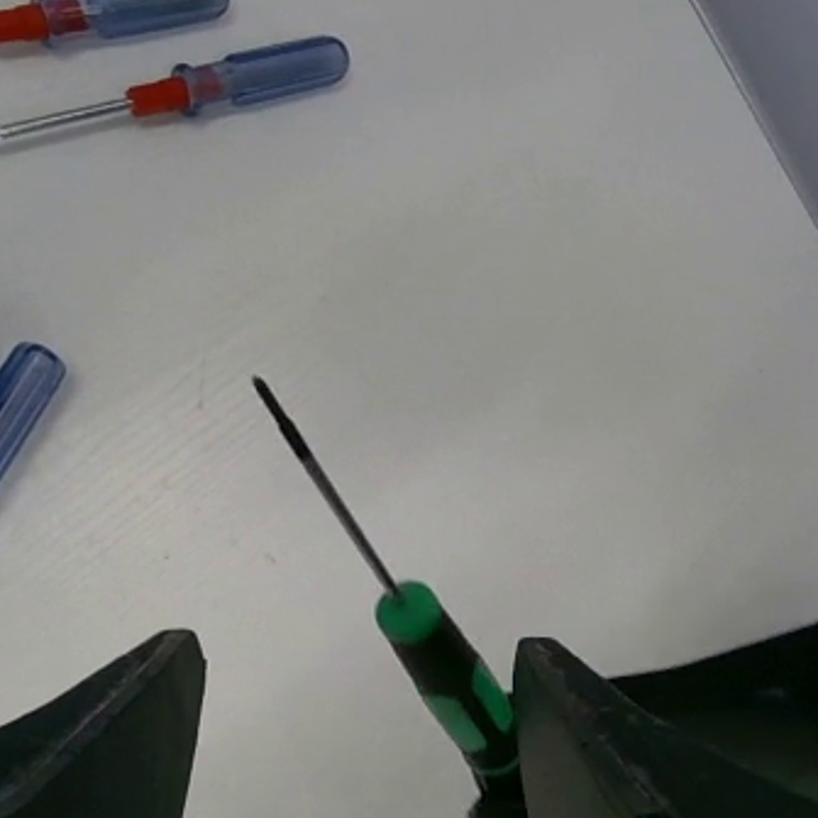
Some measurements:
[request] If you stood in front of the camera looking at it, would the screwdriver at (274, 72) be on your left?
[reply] No
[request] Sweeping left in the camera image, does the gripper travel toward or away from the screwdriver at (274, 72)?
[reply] Toward
